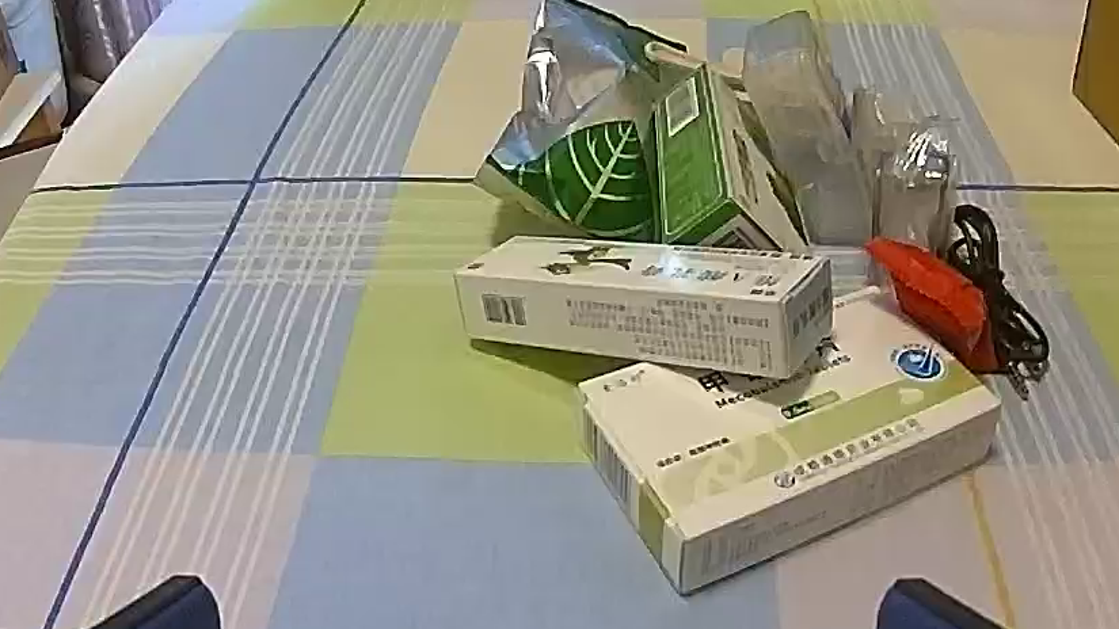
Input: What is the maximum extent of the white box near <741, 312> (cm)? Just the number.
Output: 12.9
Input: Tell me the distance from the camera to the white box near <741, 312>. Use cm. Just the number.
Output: 29.6
